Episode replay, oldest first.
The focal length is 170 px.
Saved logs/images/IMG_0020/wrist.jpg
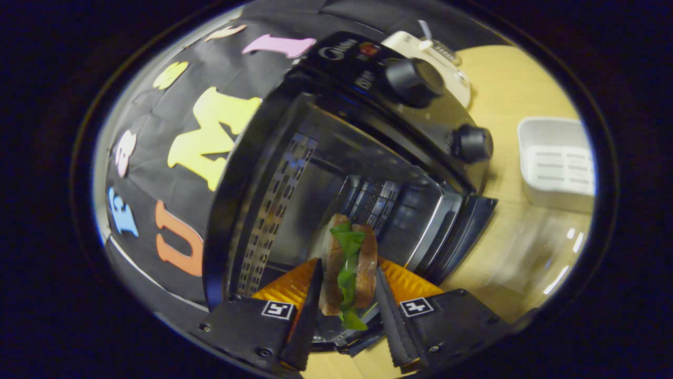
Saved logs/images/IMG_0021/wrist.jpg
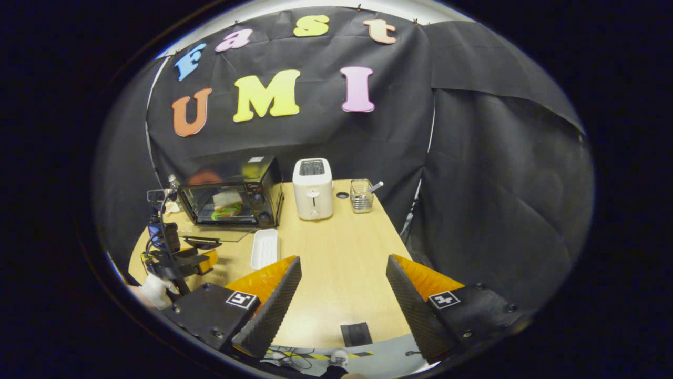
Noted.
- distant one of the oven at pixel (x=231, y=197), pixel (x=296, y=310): The oven at pixel (x=231, y=197)
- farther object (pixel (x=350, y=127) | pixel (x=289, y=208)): Pixel (x=350, y=127)
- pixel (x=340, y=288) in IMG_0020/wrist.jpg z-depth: 10.9 centimeters
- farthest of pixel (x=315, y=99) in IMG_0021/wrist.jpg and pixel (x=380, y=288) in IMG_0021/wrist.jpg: Pixel (x=315, y=99) in IMG_0021/wrist.jpg
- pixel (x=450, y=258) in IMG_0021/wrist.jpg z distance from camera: 66.6 centimeters
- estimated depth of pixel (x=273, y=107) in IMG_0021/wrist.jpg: 67.1 centimeters
